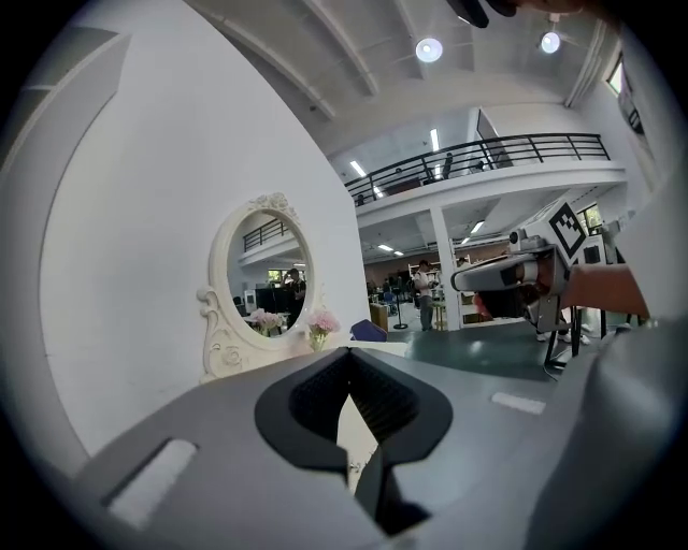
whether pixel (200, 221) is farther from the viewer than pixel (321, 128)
Nope.

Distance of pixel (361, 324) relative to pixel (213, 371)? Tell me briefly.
Estimated: 3.5 feet.

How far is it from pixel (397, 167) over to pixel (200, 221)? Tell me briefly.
Around 13.3 feet, point to point.

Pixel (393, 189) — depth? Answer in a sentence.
It's roughly 11.1 feet from the lens.

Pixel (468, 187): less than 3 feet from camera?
Nope.

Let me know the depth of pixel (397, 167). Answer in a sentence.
The depth is 10.9 feet.

